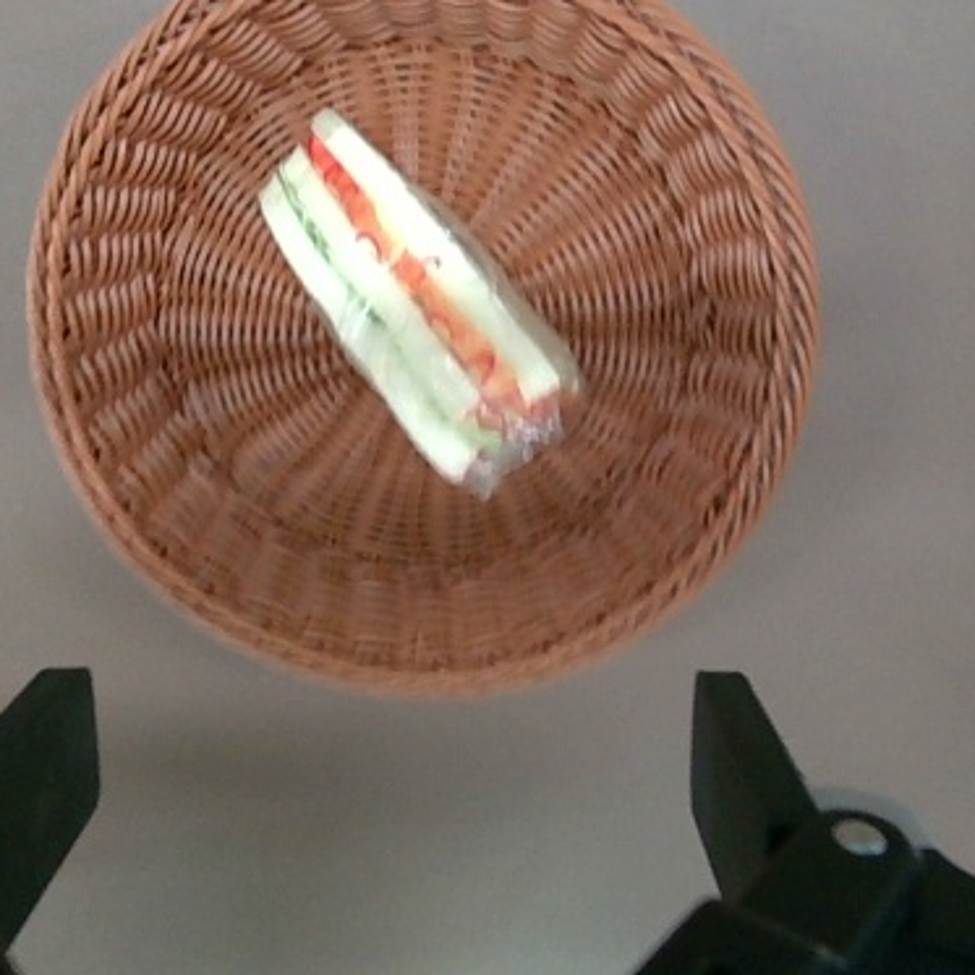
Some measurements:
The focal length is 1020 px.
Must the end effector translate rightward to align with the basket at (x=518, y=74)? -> yep
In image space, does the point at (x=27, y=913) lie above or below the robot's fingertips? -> below
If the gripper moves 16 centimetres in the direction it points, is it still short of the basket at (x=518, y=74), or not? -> yep
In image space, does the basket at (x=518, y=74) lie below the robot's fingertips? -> nope
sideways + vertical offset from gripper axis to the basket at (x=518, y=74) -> 3.0 centimetres to the right and 12.3 centimetres up
